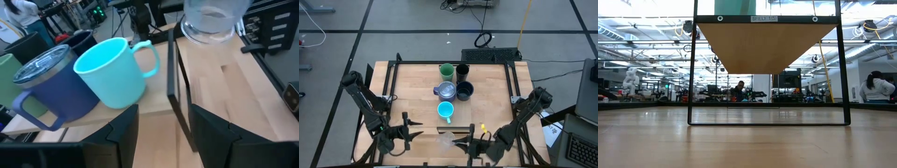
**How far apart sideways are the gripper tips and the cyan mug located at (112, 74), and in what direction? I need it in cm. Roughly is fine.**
6 centimeters left

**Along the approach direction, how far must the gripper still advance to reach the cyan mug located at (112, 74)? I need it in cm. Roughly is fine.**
9 centimeters

